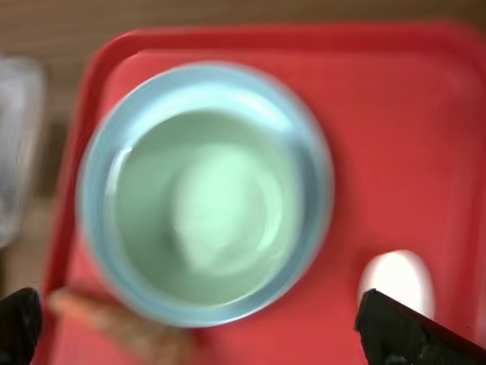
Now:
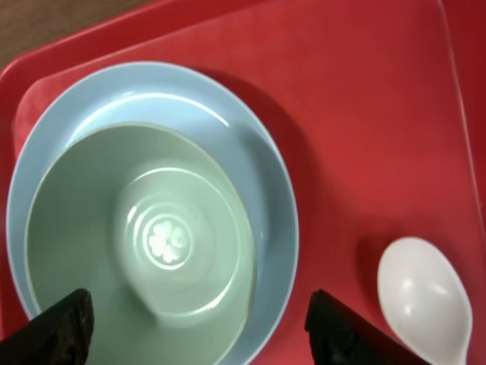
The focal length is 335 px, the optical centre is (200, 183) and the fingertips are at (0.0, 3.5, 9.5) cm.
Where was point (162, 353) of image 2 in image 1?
[183, 287]
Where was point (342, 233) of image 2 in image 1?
[350, 240]
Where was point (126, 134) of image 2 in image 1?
[219, 119]
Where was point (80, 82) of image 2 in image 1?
[186, 68]
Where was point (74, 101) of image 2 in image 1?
[175, 80]
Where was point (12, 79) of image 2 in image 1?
[122, 46]
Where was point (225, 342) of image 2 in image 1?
[238, 294]
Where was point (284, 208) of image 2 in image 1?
[313, 206]
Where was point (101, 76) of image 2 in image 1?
[204, 68]
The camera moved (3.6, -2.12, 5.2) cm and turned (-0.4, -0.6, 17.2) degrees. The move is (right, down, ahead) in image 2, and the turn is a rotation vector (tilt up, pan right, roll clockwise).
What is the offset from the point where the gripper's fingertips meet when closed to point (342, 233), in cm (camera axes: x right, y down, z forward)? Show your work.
Same point in image 1: (350, 240)
Lens distortion: small
Corrected for the turn = (350, 240) rotated by (0.4, 0.6, -17.2) degrees = (364, 190)
Disparity in y = 190 - 233 = -43 px
Pixels from centre = 190 - 183 = 7 px
Depth = (focal length · move down - pixels from centre · move ahead) / disparity = (335 · (-2.12) - 7 · 5.2) / (-43) = (-710.2 - 36.4) / (-43) = -746.6 / (-43) = 17.4 cm
Right of the camera = (x - centre x) · depth / focal length = (342 - 200) · 17.4 / 335 = 7.4 cm
Down from the camera = (y - centre y) · depth / focal length = (233 - 183) · 17.4 / 335 = 2.6 cm
From the fingertips = (right, down, depth) - fingertips = (7.4, 2.6, 17.4) - (0.0, 3.5, 9.5) = (7.4, -0.9, 7.9) cm
Would closing now pinch that exact spot? no
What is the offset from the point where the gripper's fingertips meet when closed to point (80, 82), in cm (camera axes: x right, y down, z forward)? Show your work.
Same point in image 1: (186, 68)
Lens distortion: small
Corrected for the turn = (186, 68) rotated by (0.4, 0.6, -17.2) degrees = (156, 74)
Disparity in x = 156 - 80 = 76 px
Pixels from centre = 156 - 200 = -44 px
Depth = (focal length · move right - pixels from centre · move ahead) / disparity = (335 · 3.6 - (-44) · 5.2) / 76 = (1206 - (-228.8)) / 76 = 1434.8 / 76 = 18.9 cm
Right of the camera = (x - centre x) · depth / focal length = (80 - 200) · 18.9 / 335 = -6.8 cm
Down from the camera = (y - centre y) · depth / focal length = (82 - 183) · 18.9 / 335 = -5.7 cm
From the fingertips = (right, down, depth) - fingertips = (-6.8, -5.7, 18.9) - (0.0, 3.5, 9.5) = (-6.8, -9.2, 9.4) cm
Would closing now pinch that exact spot? no
